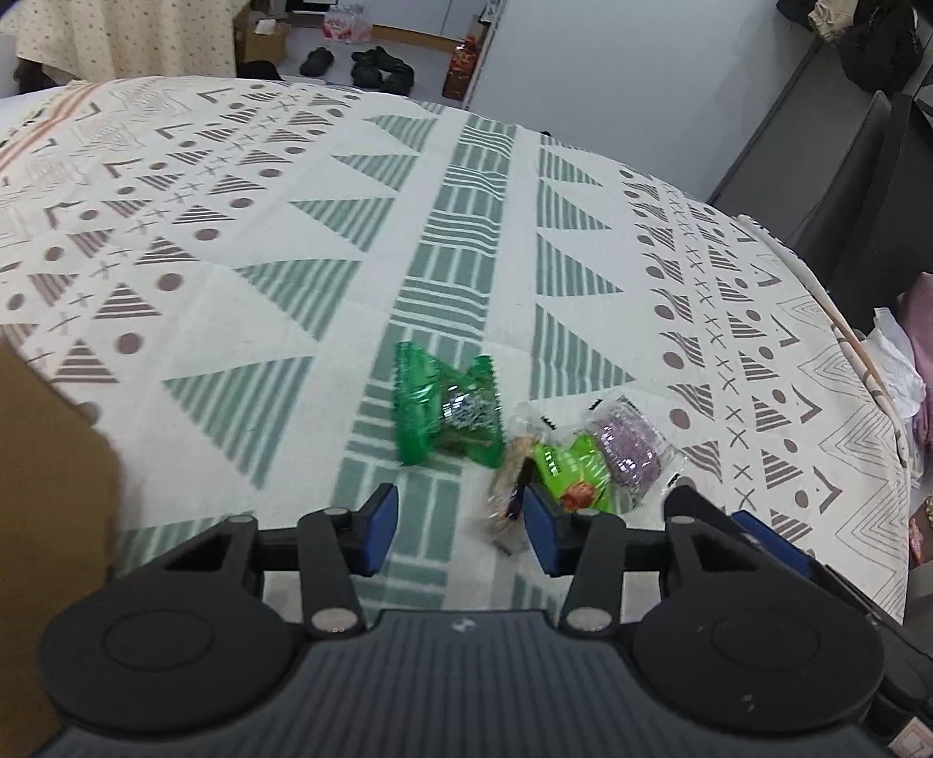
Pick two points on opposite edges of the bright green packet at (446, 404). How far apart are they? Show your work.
Real span ≈ 4.4 cm
Endpoints: (394, 403), (498, 406)
Apparent span = √((498 - 394)² + (406 - 403)²) = 104 px
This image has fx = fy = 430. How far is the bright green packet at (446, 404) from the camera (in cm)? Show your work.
Distance = focal length × real span / apparent span = 430 × 4.4 / 104 = 18.2 cm
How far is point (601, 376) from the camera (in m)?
0.248
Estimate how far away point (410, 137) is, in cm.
35.6
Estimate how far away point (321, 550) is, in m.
0.080
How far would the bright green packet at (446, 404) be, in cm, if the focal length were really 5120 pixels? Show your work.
Distance = focal length × real span / apparent span = 5120 × 4.4 / 104 = 216.6 cm
